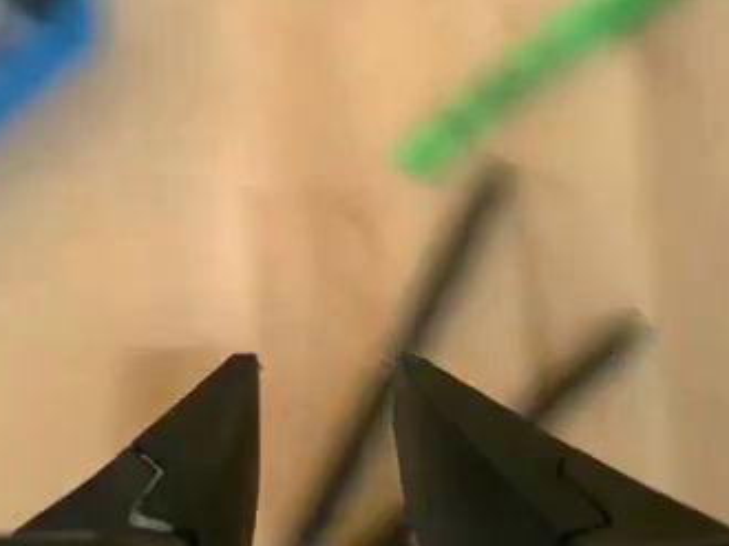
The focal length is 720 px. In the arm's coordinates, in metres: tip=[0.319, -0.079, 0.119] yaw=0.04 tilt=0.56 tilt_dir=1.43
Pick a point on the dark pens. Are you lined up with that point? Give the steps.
Dark pens: at (420, 312)
Going straight down, the gripper lands at: (255, 396)
Offset right in the picture ≈ 0.054 m
Offset up in the picture ≈ 0.026 m
Picture right, in the arm's axes = (cos(yaw), sin(yaw)) = (cos(0.04), sin(0.04)) = (0.999, 0.040)
Picture up, in the arm's axes = (-sin(yaw), cos(yaw)) = (-0.040, 0.999)
Move = offset right * picture right + offset up * picture up = 0.054 * (0.999, 0.040) + 0.026 * (-0.040, 0.999) = (0.053, 0.028) m
Target = tip + move = (0.319, -0.079) + (0.053, 0.028) = (0.372, -0.051) m
Length of the move = sqrt(0.053^2 + 0.028^2) = 0.060 m
Lined up (within 0.02 m)? 0.060 >= 0.02, so no
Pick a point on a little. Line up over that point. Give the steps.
Little: at (350, 456)
Going straight down, the gripper lands at: (255, 396)
Offset right in the picture ≈ 0.030 m
Offset up in the picture ≈ -0.019 m
Picture right, in the arm's axes = (cos(yaw), sin(yaw)) = (cos(0.04), sin(0.04)) = (0.999, 0.040)
Picture up, in the arm's axes = (-sin(yaw), cos(yaw)) = (-0.040, 0.999)
Move = offset right * picture right + offset up * picture up = 0.030 * (0.999, 0.040) + (-0.019) * (-0.040, 0.999) = (0.031, -0.018) m
Target = tip + move = (0.319, -0.079) + (0.031, -0.018) = (0.350, -0.097) m
Length of the move = sqrt(0.031^2 + (-0.018)^2) = 0.036 m
Already lined up (within 0.02 m)? 0.036 >= 0.02, so no
